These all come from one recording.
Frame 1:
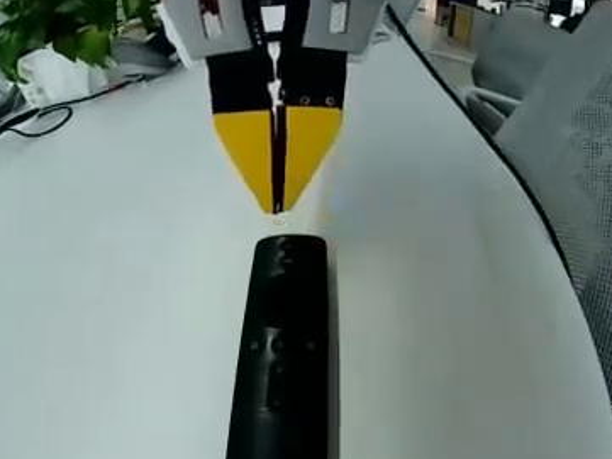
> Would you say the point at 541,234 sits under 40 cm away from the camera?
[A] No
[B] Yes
B
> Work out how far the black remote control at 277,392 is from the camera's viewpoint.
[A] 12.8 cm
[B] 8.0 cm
A
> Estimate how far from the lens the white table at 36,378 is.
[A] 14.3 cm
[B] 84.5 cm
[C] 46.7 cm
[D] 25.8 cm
A
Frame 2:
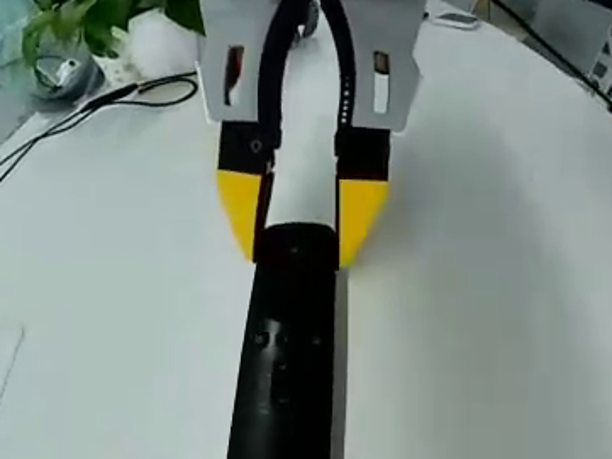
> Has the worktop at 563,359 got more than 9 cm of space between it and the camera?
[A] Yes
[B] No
A
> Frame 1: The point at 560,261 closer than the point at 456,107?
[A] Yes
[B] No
A
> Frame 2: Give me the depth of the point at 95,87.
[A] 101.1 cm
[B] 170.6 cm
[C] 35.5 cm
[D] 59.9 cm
D
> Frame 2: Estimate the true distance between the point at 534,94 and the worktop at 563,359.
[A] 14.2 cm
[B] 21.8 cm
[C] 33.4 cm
C
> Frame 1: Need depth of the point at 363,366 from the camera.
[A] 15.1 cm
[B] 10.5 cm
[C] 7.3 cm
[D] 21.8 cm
A
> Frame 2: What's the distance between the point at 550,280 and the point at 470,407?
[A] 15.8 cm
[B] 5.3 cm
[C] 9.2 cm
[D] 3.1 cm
C
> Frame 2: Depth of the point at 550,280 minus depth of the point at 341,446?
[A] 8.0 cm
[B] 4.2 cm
B
